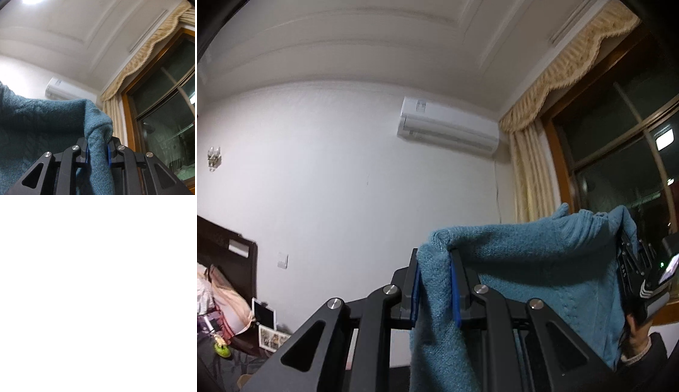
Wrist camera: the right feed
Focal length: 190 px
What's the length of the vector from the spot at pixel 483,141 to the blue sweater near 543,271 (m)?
Straight line: 1.504 metres.
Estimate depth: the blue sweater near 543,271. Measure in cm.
That's 12.7 centimetres.
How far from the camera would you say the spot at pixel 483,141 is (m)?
Approximately 1.469 metres.
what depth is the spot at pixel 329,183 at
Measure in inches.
44.9 inches, roughly.
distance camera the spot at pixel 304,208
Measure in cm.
103.7 centimetres from the camera.
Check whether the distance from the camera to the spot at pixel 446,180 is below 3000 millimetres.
Yes
